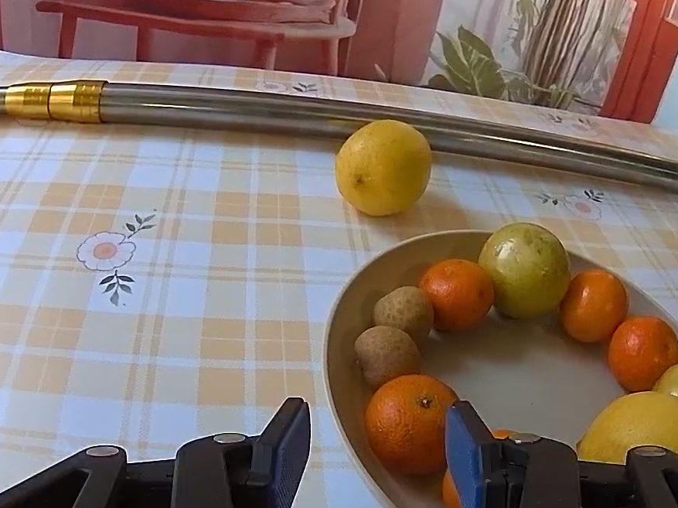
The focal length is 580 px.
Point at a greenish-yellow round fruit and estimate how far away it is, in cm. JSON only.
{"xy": [524, 260], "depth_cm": 26.8}
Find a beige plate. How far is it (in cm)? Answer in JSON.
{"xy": [524, 375], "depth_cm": 26.4}
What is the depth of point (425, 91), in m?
0.523
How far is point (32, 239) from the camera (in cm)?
27.2
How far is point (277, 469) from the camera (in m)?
0.104
